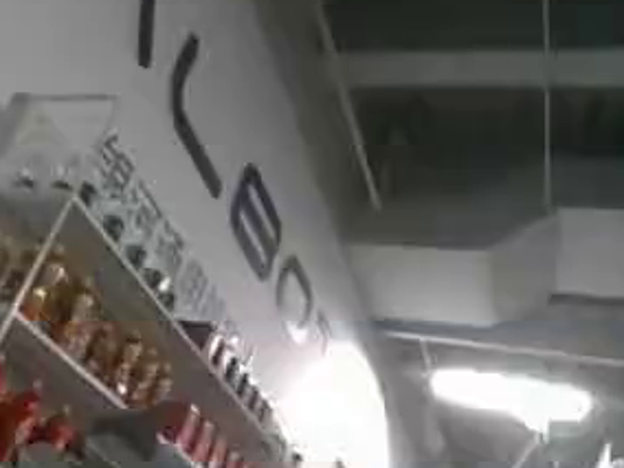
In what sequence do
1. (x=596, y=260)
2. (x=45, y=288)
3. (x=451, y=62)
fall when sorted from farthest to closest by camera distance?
1. (x=596, y=260)
2. (x=451, y=62)
3. (x=45, y=288)

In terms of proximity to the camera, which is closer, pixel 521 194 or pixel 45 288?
pixel 45 288

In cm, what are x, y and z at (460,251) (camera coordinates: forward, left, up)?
(507.1, -101.0, -12.2)

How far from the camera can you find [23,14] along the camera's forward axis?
216.6cm

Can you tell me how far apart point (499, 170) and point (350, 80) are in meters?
1.446

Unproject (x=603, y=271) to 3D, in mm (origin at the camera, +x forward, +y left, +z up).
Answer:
(5250, -2047, -266)

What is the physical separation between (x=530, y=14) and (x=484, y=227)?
1614 millimetres

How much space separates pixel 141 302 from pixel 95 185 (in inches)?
16.86

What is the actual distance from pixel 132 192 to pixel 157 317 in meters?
0.676

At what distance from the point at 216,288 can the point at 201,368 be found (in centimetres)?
97.6

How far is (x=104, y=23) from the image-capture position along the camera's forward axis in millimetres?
2557

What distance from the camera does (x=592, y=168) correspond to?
4.875 meters

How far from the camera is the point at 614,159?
190.68 inches

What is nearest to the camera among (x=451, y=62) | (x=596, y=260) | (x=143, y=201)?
(x=143, y=201)

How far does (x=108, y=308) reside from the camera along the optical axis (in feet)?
7.290

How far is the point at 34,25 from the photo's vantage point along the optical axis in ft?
7.252

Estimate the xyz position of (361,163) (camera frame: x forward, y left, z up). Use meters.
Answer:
(5.355, -0.351, 0.509)

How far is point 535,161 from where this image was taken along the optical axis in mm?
5208

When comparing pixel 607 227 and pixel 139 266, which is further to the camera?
pixel 607 227

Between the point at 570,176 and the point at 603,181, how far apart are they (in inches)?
8.31

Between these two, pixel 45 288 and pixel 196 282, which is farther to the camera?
pixel 196 282

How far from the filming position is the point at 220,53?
341.6 cm

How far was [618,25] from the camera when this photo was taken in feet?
12.140
